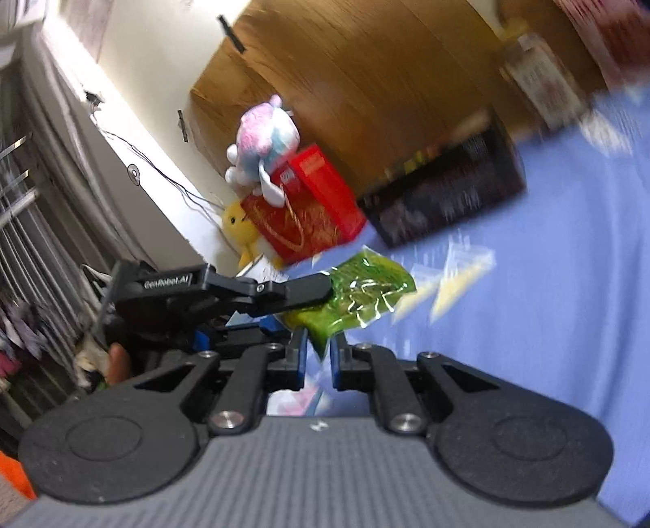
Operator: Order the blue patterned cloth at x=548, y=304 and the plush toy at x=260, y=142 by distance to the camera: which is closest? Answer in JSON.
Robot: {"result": "blue patterned cloth"}
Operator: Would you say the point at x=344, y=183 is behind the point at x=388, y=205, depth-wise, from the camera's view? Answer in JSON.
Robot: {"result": true}
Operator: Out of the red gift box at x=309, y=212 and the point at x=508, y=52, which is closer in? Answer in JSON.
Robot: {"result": "point at x=508, y=52"}
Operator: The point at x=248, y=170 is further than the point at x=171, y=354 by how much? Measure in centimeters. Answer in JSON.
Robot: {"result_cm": 36.6}
